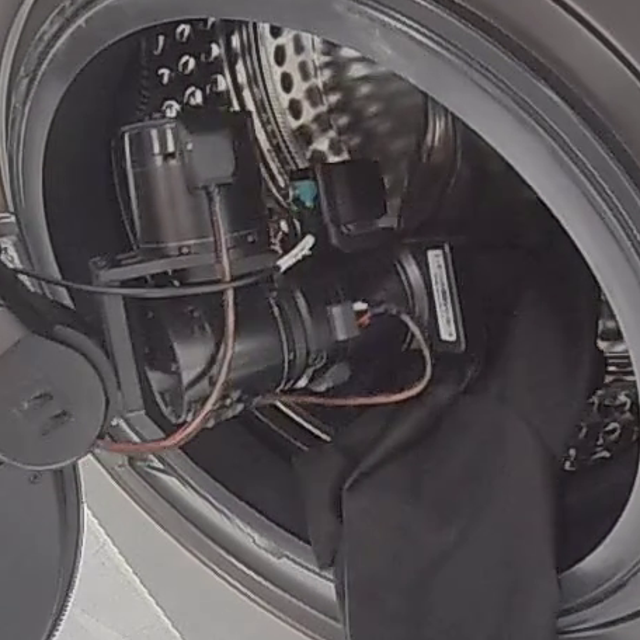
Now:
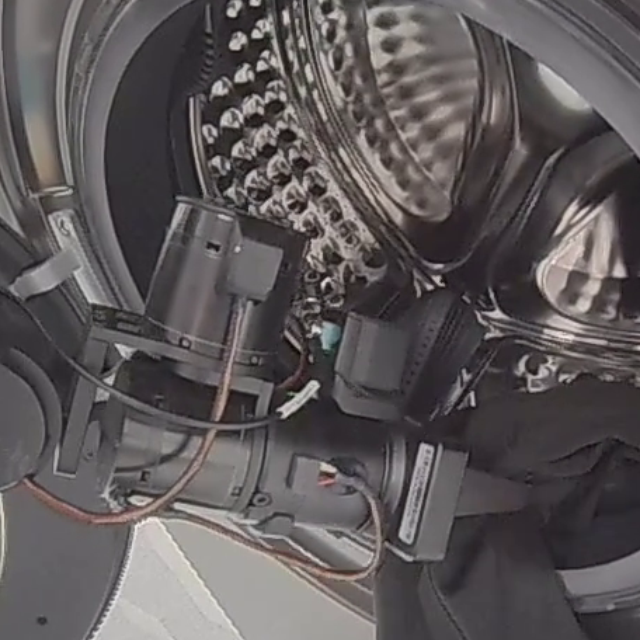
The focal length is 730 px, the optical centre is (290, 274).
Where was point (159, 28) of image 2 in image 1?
[89, 64]
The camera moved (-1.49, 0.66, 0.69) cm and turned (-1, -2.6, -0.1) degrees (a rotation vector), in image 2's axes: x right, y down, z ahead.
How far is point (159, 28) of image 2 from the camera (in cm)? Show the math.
Same point in image 1: (89, 64)
Lens distortion: too large to triangulate
Depth ≈ 26.2 cm
